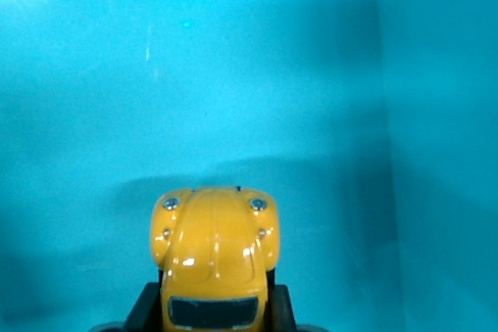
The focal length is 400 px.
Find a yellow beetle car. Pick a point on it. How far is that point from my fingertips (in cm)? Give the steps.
Where the fingertips would meet: at (218, 307), depth: about 16.4 cm
Yellow beetle car: at (215, 235), depth: about 13.9 cm
Ahead = object depth - fingertip depth = 13.9 - 16.4 = -2.5 cm
Right of the fingertips: about 0.1 cm
Down from the fingertips: about -3.4 cm
Straight-line distance = sqrt(ahead^2 + right^2 + down^2) = sqrt((-2.5)^2 + 0.1^2 + (-3.4)^2) = 4.2 cm
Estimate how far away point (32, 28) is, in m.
0.159
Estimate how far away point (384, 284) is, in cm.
22.8
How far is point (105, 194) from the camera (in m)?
0.189
